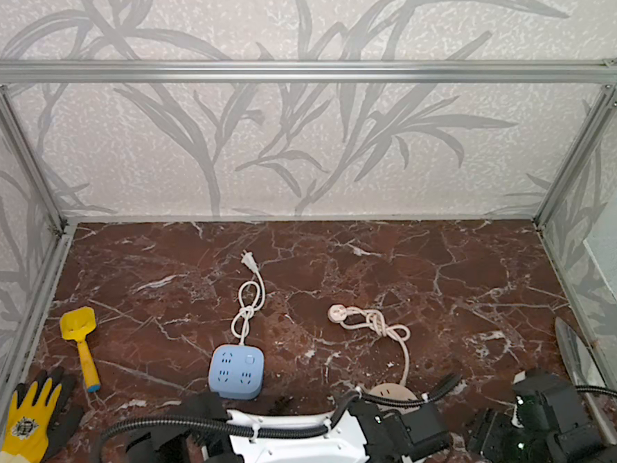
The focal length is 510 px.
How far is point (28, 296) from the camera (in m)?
1.15
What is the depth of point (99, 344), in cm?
102.2
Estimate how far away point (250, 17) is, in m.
0.91
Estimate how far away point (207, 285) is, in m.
1.12
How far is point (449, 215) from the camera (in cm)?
126.7
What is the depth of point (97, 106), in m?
1.04
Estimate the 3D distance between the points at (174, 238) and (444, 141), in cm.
65.4
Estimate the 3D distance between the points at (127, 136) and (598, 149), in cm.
100.4
